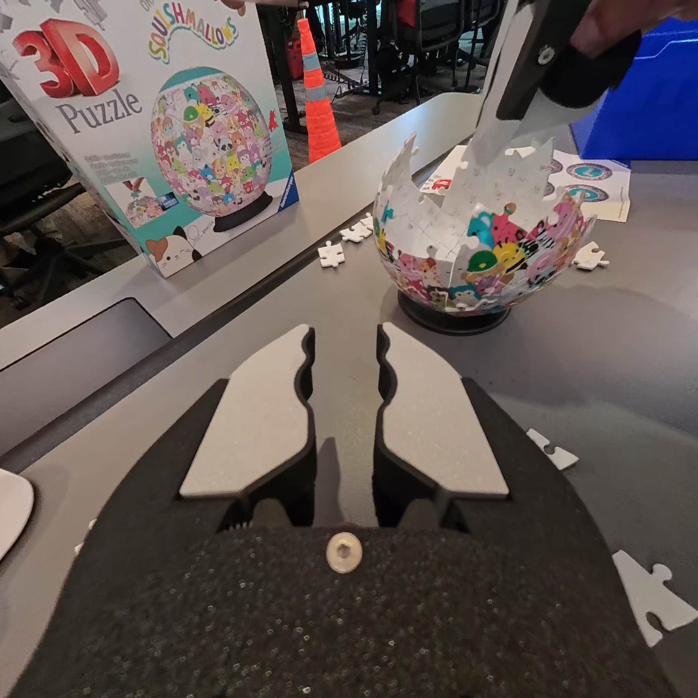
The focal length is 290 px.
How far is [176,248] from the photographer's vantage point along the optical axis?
29.8 centimetres

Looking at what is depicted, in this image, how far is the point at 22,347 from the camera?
0.27 m

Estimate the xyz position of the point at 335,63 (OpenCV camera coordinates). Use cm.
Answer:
(-17.6, -368.9, 378.3)

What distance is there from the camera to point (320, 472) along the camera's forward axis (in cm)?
17.3

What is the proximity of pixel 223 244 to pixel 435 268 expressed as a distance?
26.7cm

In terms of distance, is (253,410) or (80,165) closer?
(253,410)

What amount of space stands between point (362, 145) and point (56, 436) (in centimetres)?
52.1

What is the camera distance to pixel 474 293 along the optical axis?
168 millimetres

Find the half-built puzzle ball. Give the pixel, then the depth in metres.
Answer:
(480, 241), 0.145 metres

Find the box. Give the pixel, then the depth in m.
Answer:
(151, 124), 0.237 m

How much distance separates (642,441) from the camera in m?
0.17

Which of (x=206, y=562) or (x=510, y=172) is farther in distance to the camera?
(x=510, y=172)

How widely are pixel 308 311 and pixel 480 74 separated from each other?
158.10 inches

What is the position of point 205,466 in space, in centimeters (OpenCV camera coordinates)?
(-3.3, 2.7, 6.7)

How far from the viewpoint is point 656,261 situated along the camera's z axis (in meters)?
0.25

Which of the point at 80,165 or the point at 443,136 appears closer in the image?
the point at 80,165

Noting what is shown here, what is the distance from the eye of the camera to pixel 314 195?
1.261 ft

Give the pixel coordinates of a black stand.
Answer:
[453, 321]

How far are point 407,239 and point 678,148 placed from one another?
40.9 cm

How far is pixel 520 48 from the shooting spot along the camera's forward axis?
13.8 cm
